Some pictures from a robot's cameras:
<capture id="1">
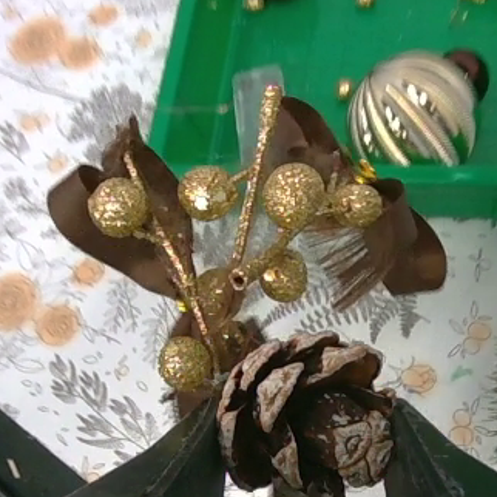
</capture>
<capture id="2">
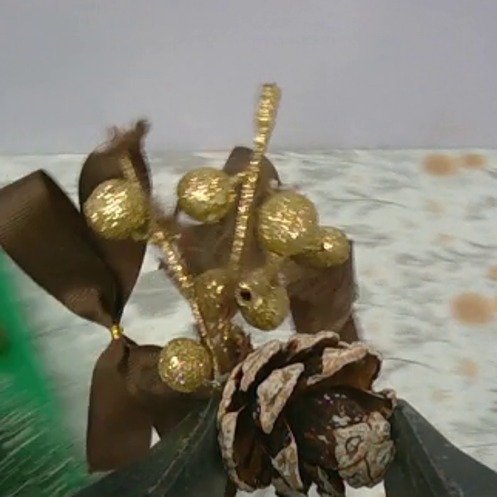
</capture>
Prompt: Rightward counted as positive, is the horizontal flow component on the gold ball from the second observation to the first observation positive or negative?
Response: negative

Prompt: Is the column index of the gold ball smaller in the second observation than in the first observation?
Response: no

